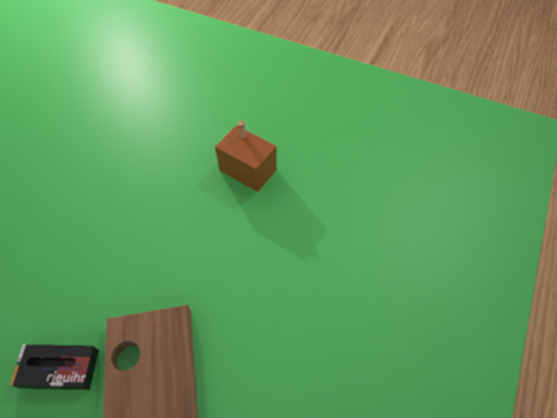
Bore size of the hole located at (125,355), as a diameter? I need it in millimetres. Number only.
28

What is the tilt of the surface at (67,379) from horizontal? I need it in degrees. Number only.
0

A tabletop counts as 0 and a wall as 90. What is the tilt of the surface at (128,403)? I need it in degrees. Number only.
0

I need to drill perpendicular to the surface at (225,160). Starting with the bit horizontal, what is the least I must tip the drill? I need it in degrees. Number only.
0

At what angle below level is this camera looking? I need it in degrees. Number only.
58

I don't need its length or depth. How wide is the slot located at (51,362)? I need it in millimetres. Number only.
9

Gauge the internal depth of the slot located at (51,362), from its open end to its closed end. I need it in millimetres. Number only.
12

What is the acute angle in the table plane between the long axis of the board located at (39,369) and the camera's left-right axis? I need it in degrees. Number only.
1

